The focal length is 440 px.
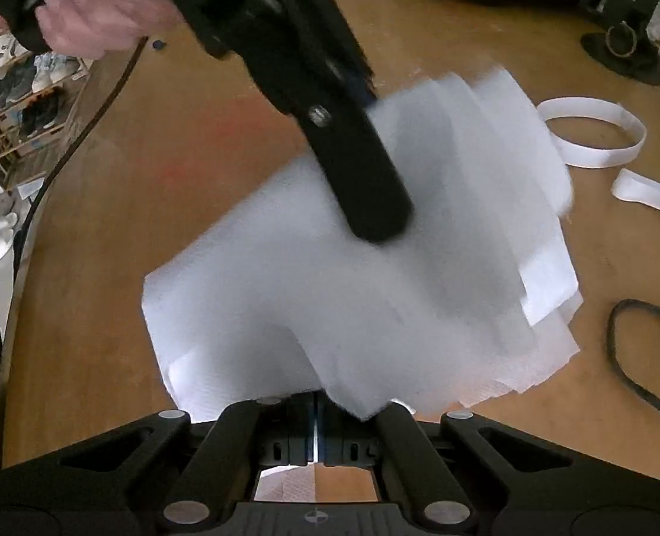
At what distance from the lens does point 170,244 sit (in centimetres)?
23.4

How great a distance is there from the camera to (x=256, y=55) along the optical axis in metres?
0.109

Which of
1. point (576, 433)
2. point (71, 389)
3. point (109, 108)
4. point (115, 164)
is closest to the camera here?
point (576, 433)

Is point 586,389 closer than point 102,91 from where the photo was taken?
Yes

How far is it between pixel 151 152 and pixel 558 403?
0.961 feet

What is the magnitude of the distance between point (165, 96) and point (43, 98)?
153.8 centimetres

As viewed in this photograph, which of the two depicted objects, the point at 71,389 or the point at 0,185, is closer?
the point at 71,389

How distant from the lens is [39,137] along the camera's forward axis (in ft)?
5.021

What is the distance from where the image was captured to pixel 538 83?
0.280 metres

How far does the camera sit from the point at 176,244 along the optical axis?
233 mm

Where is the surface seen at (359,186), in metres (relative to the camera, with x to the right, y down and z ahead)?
(0.008, -0.023, 0.124)

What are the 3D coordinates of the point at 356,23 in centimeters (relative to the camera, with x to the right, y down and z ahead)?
(2.6, -23.0, 37.0)

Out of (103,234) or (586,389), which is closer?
(586,389)

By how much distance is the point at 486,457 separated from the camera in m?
0.067

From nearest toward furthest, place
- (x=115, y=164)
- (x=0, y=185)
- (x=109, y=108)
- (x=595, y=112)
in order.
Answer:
1. (x=595, y=112)
2. (x=115, y=164)
3. (x=109, y=108)
4. (x=0, y=185)

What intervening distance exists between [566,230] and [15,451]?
30.1cm

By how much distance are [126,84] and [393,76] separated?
0.261 meters

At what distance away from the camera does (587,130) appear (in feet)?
0.802

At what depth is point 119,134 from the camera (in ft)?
1.044

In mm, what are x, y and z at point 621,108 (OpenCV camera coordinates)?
(194, -106, 232)

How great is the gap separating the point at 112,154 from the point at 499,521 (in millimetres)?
338

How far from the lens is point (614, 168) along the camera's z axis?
0.722 ft

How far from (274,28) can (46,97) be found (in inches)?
71.05
